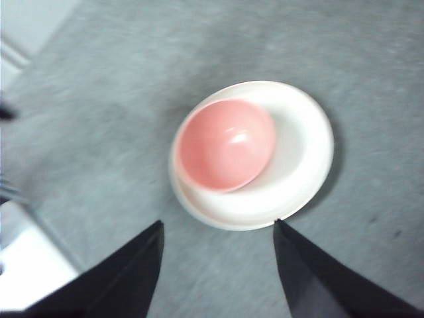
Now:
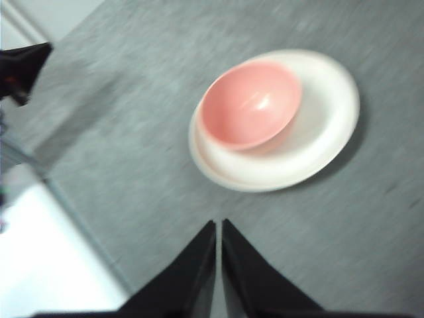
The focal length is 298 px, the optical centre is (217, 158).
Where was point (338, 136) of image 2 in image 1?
[316, 167]
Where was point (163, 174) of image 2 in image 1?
[148, 210]
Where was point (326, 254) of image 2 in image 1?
hidden
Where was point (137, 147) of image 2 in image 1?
[120, 181]
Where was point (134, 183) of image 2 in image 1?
[120, 220]
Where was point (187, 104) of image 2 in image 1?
[166, 132]
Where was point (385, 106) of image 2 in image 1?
[361, 132]
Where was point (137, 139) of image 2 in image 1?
[119, 172]
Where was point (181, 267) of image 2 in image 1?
on the gripper
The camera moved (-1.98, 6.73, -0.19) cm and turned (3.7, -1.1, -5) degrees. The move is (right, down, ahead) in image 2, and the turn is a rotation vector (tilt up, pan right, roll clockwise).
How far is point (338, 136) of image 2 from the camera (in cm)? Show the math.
Match in image 1: (316, 167)
Lens distortion: small
With the camera's turn undone = (316, 167) rotated by (-3.7, 1.1, 5) degrees = (321, 195)
Disparity in y = 195 − 136 = 59 px
Pixels from centre = 195 − 158 = 37 px
Depth = (focal length × move down − pixels from centre × move ahead) / disparity = (298 × 6.73 − 37 × (-0.19)) / 59 = (2005.54 − (-7.03)) / 59 = 2012.57 / 59 = 34.1 cm
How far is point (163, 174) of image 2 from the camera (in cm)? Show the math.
Match in image 1: (148, 210)
Lens distortion: small
With the camera's turn undone = (148, 210) rotated by (-3.7, 1.1, 5) degrees = (148, 224)
Disparity in y = 224 − 174 = 50 px
Pixels from centre = 224 − 158 = 66 px
Depth = (focal length × move down − pixels from centre × move ahead) / disparity = (298 × 6.73 − 66 × (-0.19)) / 50 = (2005.54 − (-12.54)) / 50 = 2018.08 / 50 = 40.4 cm
